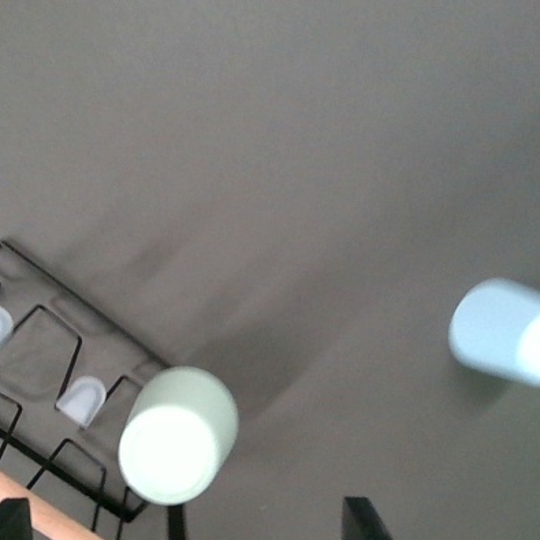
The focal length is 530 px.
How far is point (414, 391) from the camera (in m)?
0.480
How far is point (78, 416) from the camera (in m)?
0.285
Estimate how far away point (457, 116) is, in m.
0.432
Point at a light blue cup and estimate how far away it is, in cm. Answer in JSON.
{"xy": [520, 334], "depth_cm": 39.6}
